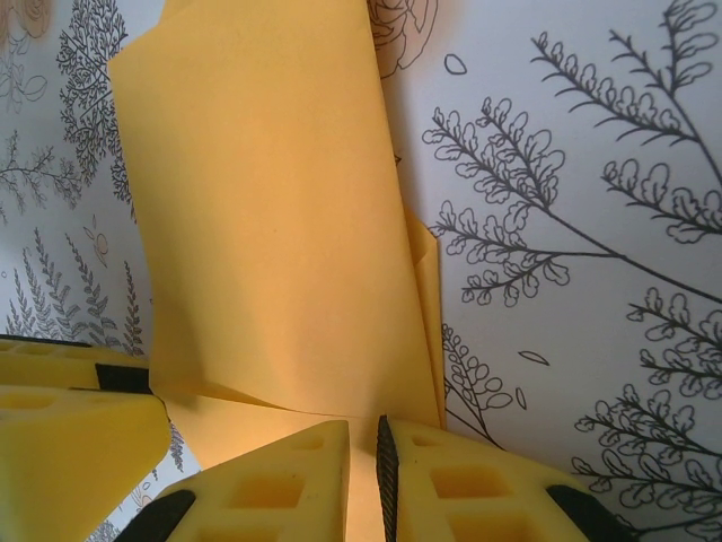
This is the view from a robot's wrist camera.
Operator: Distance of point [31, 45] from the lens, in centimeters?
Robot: 16.0 centimeters
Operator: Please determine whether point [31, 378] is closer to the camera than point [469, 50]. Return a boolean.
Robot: False
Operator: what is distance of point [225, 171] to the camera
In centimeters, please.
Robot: 10.5 centimeters
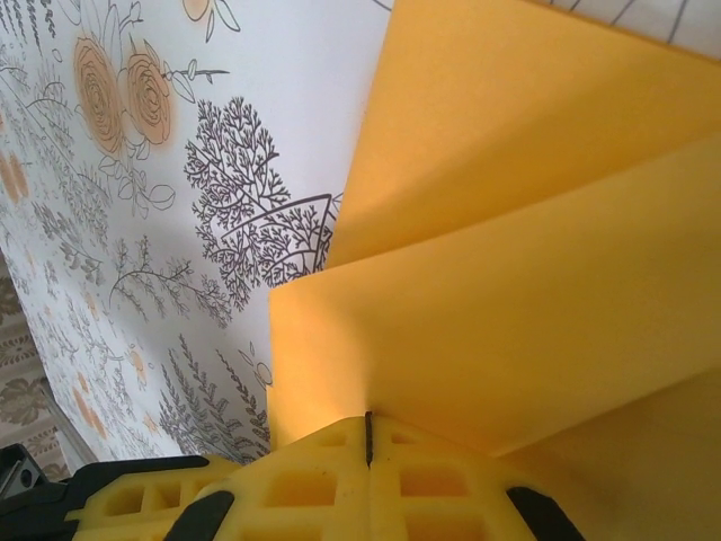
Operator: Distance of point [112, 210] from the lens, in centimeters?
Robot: 18.3 centimeters
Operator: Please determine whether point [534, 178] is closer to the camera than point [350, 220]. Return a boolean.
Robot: True
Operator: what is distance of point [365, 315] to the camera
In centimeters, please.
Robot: 8.1 centimeters
